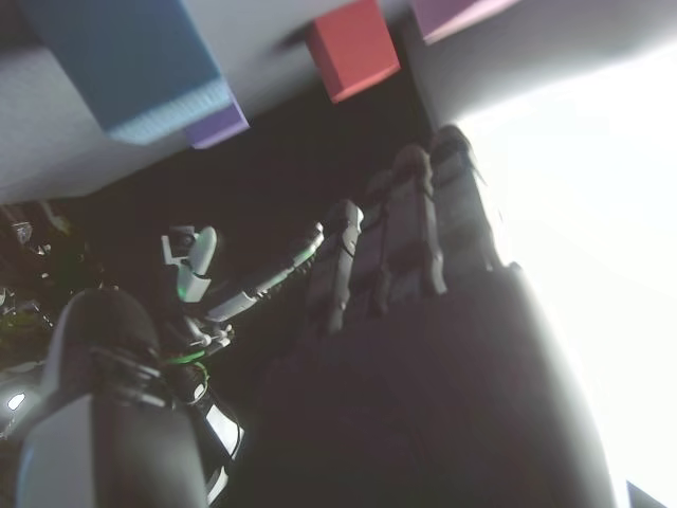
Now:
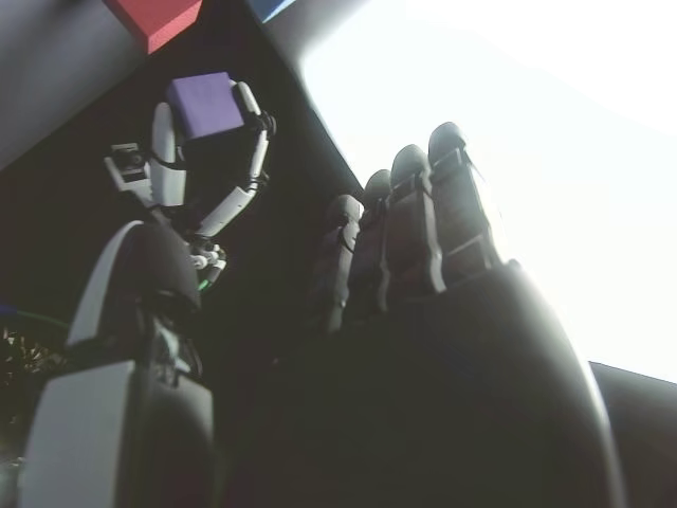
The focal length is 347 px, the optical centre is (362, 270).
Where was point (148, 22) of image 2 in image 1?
[348, 76]
